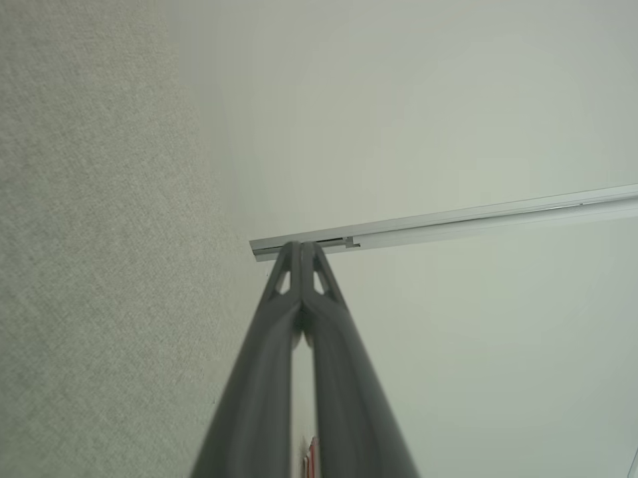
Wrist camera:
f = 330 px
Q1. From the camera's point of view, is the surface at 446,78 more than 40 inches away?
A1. no

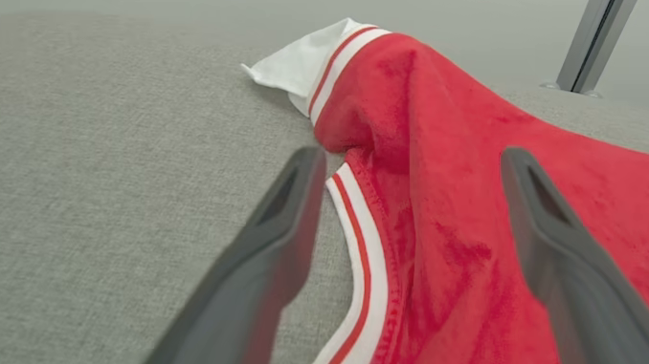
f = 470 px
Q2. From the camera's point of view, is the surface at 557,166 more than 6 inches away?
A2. yes

